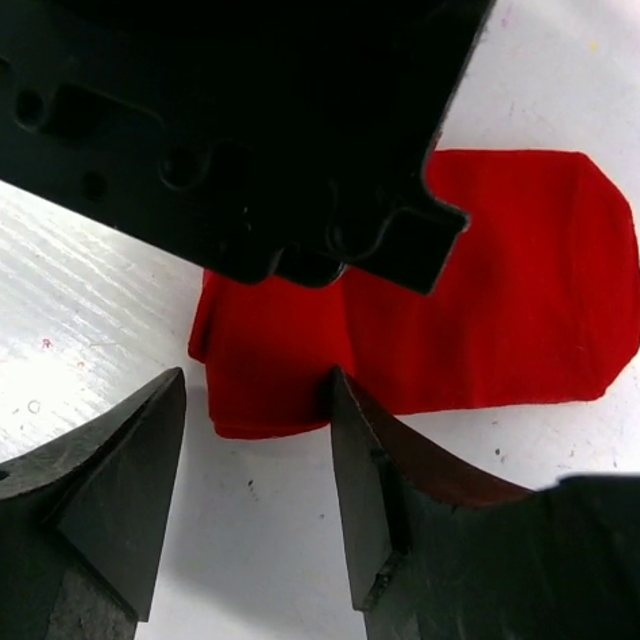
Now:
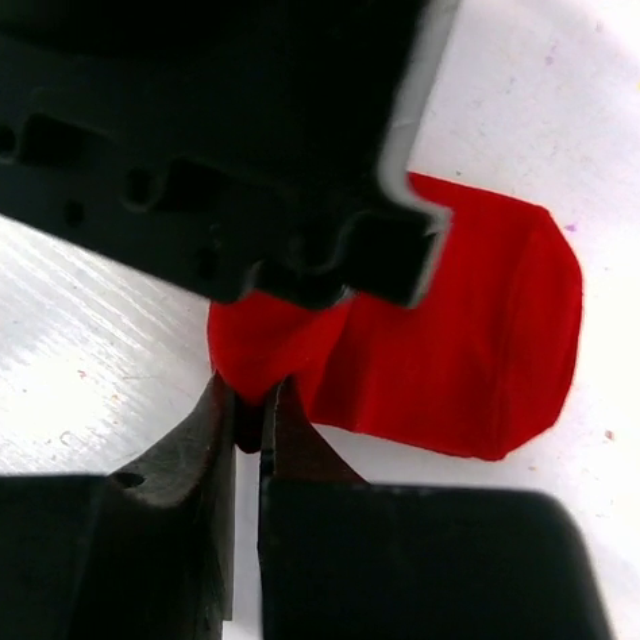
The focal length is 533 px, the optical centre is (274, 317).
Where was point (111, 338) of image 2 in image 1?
[75, 306]
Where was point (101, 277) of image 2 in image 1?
[64, 245]
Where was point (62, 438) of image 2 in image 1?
[30, 406]
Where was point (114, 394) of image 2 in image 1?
[79, 362]
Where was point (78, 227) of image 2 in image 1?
moved
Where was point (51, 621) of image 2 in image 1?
on the gripper
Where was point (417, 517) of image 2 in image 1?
on the gripper
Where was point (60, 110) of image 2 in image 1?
moved
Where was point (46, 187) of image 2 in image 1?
moved
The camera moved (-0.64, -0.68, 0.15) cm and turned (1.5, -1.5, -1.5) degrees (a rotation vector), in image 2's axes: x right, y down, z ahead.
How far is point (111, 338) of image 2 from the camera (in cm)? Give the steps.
In image 1: (75, 306)
Lens distortion: small
Without the rotation = (75, 306) rotated by (-1.5, 1.5, 1.5) degrees = (91, 315)
Disparity in y = 315 - 338 = -23 px
Pixels from centre = 315 - 317 = -2 px
Depth = (focal length * move down - pixels from centre * move ahead) / disparity = (533 * (-0.68) - (-2) * 0.15) / (-23) = (-362.44 - (-0.3)) / (-23) = -362.14 / (-23) = 15.7 cm
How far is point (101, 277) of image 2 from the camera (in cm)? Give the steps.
In image 1: (64, 245)
Lens distortion: small
Without the rotation = (64, 245) rotated by (-1.5, 1.5, 1.5) degrees = (82, 255)
Disparity in y = 255 - 277 = -22 px
Pixels from centre = 255 - 317 = -62 px
Depth = (focal length * move down - pixels from centre * move ahead) / disparity = (533 * (-0.68) - (-62) * 0.15) / (-22) = (-362.44 - (-9.3)) / (-22) = -353.14 / (-22) = 16.1 cm
